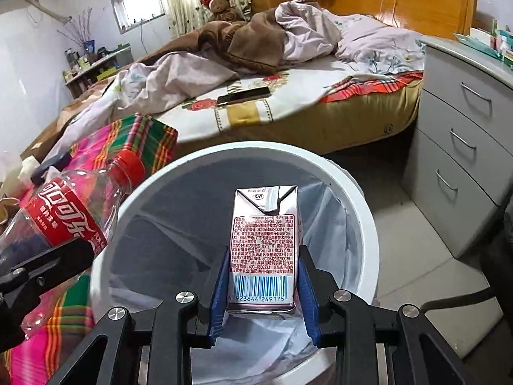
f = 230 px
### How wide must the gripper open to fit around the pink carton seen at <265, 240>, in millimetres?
33 mm.

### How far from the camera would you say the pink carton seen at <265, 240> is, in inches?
4.4 in.

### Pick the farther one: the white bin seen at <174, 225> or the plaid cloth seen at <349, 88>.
The plaid cloth.

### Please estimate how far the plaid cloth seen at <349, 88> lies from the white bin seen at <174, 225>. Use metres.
0.576 m.

